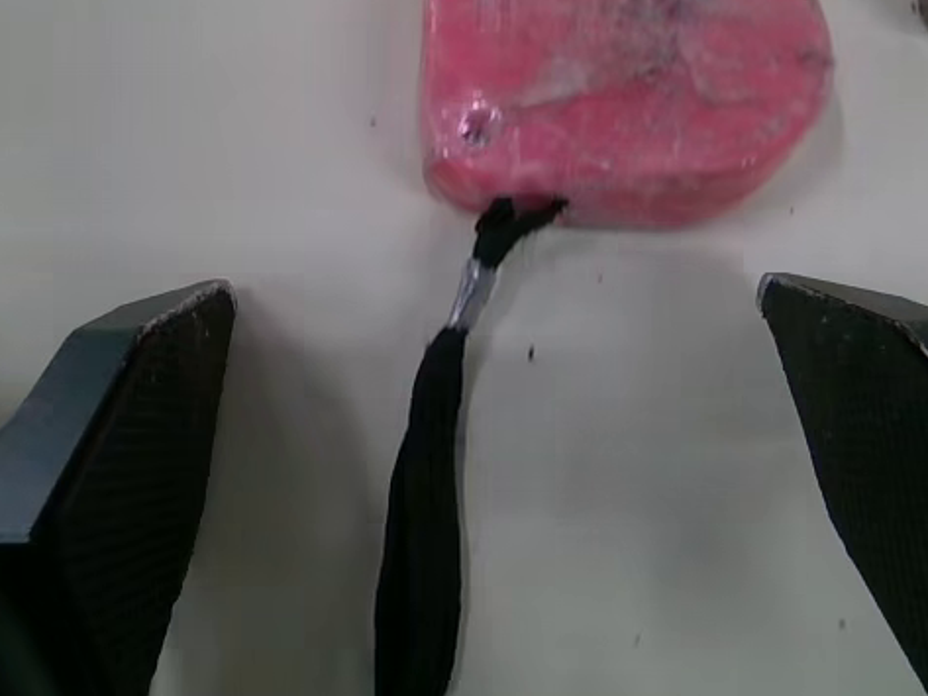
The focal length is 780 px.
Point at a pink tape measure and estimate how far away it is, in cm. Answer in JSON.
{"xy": [618, 44], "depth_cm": 10.4}
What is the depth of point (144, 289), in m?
0.102
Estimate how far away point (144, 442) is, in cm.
7.1
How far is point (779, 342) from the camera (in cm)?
9.1
